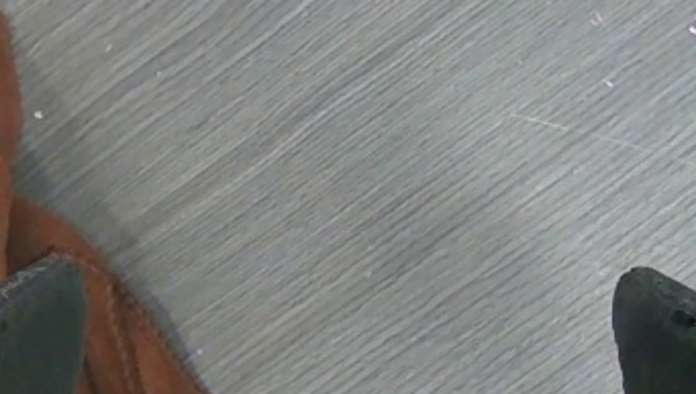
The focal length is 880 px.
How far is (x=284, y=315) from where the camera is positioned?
320 millimetres

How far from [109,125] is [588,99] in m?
0.175

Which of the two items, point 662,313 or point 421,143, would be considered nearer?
point 662,313

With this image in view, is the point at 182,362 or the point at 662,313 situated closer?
the point at 662,313

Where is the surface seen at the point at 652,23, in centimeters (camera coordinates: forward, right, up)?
(30.6, 10.7, 6.1)

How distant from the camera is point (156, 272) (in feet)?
1.070

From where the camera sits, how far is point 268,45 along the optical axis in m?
0.323

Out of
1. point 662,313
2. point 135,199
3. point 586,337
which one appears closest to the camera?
point 662,313

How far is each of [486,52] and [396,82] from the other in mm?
34

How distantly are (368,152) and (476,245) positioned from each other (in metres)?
0.051

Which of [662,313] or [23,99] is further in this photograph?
[23,99]

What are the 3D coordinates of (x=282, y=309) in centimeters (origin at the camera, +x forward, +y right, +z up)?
(32.0, -2.3, -4.0)

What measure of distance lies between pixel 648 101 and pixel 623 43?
0.022 m

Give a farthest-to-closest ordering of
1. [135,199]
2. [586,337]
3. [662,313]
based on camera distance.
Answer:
[135,199] → [586,337] → [662,313]

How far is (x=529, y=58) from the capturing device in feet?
1.019

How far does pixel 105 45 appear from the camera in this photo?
0.330 meters

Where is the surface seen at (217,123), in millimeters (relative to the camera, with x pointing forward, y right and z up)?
(324, -48, 27)

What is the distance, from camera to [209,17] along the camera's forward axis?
0.326 m

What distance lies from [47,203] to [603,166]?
0.668ft

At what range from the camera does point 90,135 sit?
1.084ft

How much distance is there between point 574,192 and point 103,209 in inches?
6.76

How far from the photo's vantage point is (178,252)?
12.81 inches

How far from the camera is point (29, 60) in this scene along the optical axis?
1.095 ft
